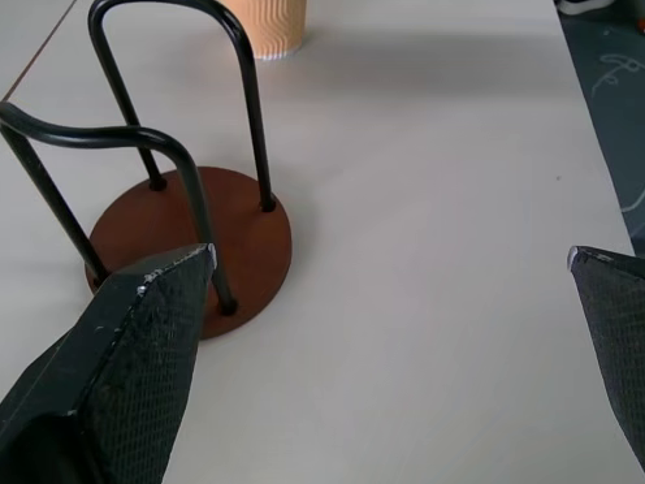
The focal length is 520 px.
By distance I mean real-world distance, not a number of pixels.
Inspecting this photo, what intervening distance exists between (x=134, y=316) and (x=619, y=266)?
0.077m

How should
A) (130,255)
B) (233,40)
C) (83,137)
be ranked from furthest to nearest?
(130,255)
(233,40)
(83,137)

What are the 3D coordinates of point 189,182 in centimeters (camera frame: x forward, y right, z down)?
(16.8, -4.3, -1.9)

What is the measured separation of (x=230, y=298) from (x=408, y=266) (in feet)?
0.302

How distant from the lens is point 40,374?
67 mm

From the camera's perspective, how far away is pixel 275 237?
0.869 ft

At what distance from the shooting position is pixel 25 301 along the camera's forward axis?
25.3 centimetres

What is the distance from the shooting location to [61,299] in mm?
254

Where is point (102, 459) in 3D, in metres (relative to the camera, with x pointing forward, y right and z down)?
(0.062, -0.026, 0.026)

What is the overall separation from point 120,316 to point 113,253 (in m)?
0.200

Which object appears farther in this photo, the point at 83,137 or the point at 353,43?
the point at 353,43

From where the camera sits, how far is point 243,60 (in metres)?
0.192

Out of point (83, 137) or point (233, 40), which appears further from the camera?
point (233, 40)

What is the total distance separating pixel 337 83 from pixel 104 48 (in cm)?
17.4

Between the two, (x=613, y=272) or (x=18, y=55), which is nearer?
(x=613, y=272)

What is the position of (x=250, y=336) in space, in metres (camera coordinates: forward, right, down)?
(0.244, -0.034, 0.044)

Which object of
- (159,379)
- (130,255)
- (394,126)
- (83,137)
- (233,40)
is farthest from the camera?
(394,126)

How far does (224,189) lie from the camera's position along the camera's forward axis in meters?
0.280

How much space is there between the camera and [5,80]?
1.124ft

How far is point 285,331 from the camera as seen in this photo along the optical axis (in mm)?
246

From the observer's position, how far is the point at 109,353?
0.065m

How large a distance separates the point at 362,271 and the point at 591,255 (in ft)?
0.569

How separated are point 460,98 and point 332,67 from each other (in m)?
0.092
